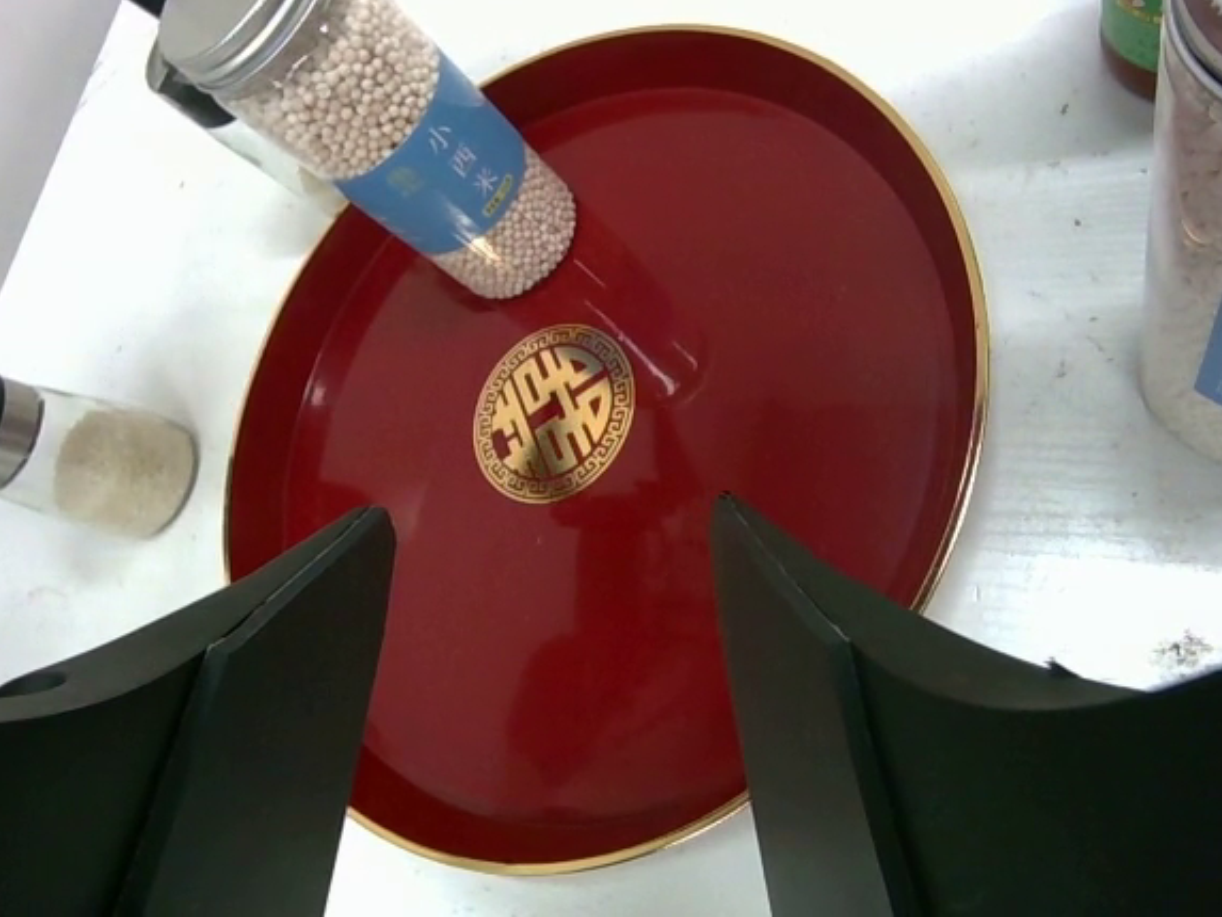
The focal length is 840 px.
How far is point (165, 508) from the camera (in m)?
0.407
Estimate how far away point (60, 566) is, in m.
0.457
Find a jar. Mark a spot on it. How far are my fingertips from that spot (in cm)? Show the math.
Where the fingertips would meet: at (549, 521), depth ≈ 14.9 cm
Jar: at (278, 22), depth ≈ 22.1 cm
Forward = object depth - fingertip depth = 22.1 - 14.9 = 7.2 cm
Right of the fingertips ≈ -7.4 cm
Down from the fingertips ≈ -12.3 cm
Distance = sqrt(forward^2 + right^2 + down^2) = sqrt(7.2^2 + (-7.4)^2 + (-12.3)^2) = 16.1 cm
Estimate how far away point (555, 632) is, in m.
0.281
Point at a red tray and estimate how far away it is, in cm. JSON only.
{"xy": [760, 318], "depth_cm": 28.0}
